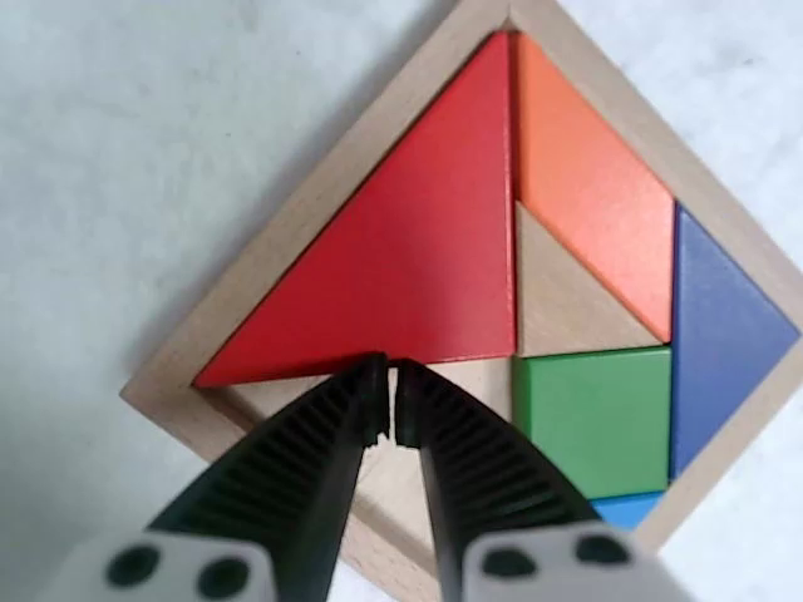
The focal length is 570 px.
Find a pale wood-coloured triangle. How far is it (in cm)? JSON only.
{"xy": [570, 314], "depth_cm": 12.6}
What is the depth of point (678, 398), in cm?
13.3
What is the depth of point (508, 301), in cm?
12.4
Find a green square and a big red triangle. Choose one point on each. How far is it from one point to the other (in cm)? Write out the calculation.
Green square: pixel (592, 410), depth ≈ 13.0 cm
Big red triangle: pixel (405, 276), depth ≈ 12.1 cm
Difference in the image plane ≈ 5.2 cm
Depth difference = 13.0 - 12.1 = 0.9 cm
Total distance = √(difference in the image plane² + depth difference²) = √(5.2² + 0.9²) = 5.3 cm
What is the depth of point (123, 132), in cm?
11.8
